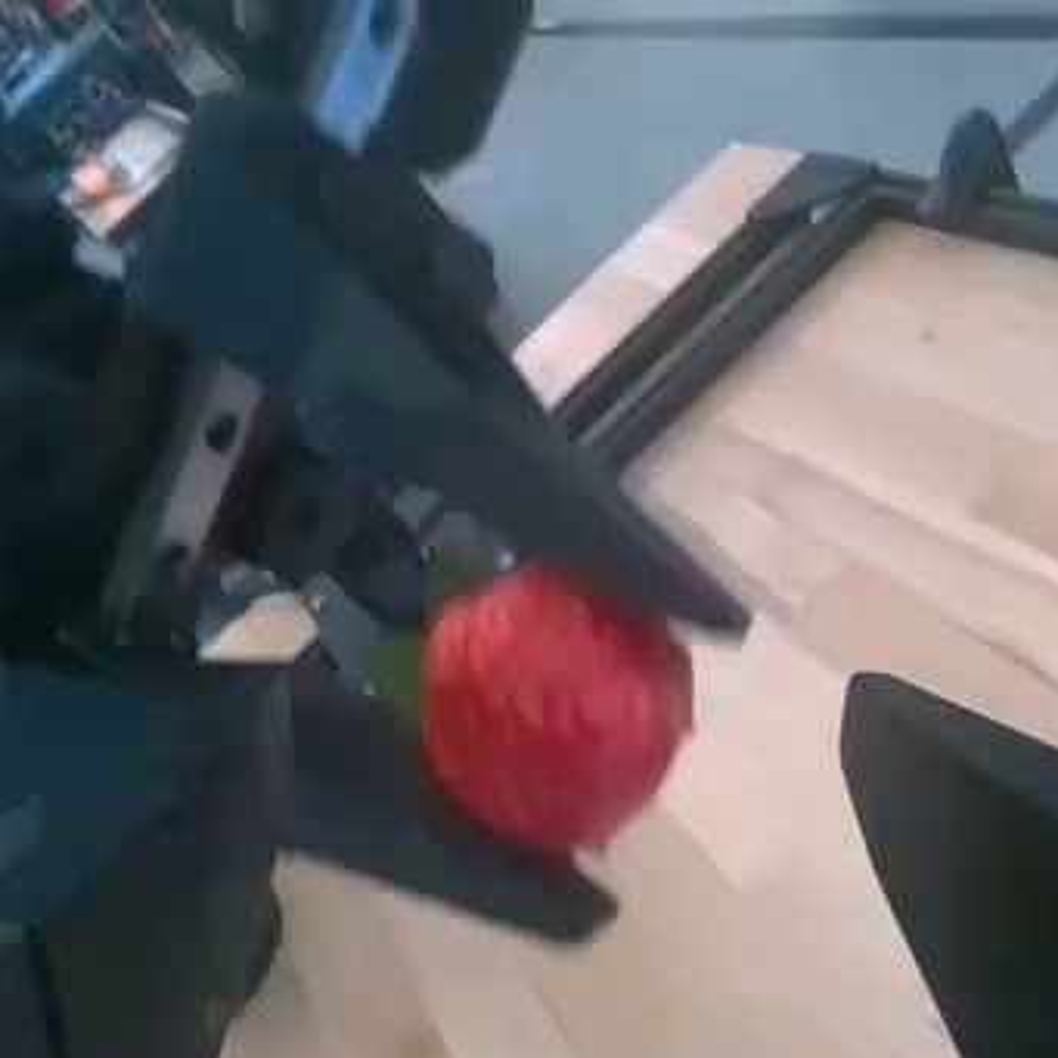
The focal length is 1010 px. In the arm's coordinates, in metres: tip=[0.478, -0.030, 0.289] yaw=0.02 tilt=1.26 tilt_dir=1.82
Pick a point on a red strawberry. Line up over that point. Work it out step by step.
Red strawberry: pixel (560, 671)
Spot straight below the gripper: (589, 727)
Offset right in the image ~ 0.003 m
Offset up in the image ~ -0.001 m
Image right, in the arm's axes = (cos(yaw), sin(yaw)) = (cos(0.02), sin(0.02)) = (1.000, 0.020)
Image up, in the arm's axes = (-sin(yaw), cos(yaw)) = (-0.020, 1.000)
Move = offset right * image right + offset up * image up = 0.003 * (1.000, 0.020) + (-0.001) * (-0.020, 1.000) = (0.003, -0.001) m
New position = tip + move = (0.478, -0.030) + (0.003, -0.001) = (0.481, -0.031) m
Length of the move = sqrt(0.003**2 + (-0.001)**2) = 0.003 m
Already lined up (within 0.02 m)? 0.003 < 0.02, so yes
